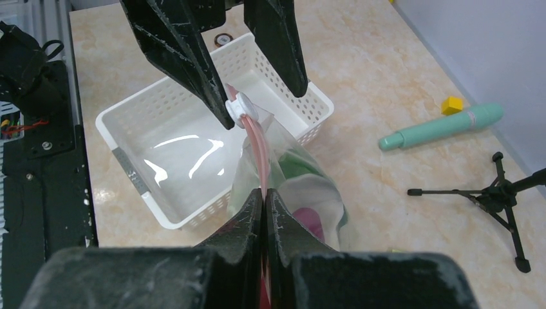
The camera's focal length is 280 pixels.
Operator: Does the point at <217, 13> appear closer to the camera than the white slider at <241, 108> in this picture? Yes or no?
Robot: no
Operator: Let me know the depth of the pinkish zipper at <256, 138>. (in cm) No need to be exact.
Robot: 14
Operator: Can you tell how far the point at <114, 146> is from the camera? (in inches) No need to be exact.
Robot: 15
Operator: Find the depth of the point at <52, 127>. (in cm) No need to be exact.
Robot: 46
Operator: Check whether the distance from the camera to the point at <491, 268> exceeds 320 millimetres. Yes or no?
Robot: yes
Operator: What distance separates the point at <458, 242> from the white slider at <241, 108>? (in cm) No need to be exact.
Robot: 46
